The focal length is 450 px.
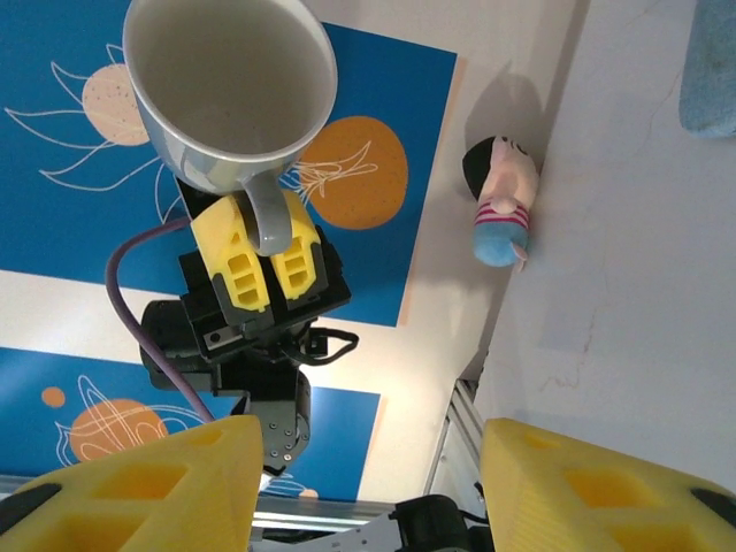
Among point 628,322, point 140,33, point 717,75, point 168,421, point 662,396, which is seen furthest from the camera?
point 168,421

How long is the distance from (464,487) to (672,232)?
47.8cm

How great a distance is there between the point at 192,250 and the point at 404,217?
1.042ft

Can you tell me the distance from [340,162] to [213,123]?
43.8 centimetres

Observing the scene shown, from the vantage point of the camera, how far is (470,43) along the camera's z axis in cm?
62.1

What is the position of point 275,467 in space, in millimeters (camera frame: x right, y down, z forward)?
(-75, 158, 371)

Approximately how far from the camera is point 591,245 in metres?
0.472

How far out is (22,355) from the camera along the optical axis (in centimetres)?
68.6

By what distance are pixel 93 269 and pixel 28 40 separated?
304 mm

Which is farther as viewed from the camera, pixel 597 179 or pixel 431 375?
pixel 431 375

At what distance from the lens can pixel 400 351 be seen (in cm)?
74.3

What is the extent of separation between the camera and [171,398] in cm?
73.1

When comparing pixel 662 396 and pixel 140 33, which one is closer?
pixel 140 33

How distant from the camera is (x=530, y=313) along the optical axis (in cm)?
57.3

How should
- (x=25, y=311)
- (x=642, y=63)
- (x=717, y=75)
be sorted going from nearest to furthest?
(x=717, y=75)
(x=642, y=63)
(x=25, y=311)

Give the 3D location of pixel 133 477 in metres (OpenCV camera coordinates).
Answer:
(-0.036, 0.032, 0.070)

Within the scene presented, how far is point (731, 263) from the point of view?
1.031 ft

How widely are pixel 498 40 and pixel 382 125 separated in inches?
7.83

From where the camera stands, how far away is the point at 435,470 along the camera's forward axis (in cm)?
80.2

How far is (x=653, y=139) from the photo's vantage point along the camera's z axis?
1.333ft

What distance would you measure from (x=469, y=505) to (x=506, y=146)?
50.2 cm

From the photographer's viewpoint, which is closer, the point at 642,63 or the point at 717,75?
the point at 717,75

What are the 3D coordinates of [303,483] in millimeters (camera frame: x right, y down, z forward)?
(-112, 369, 801)
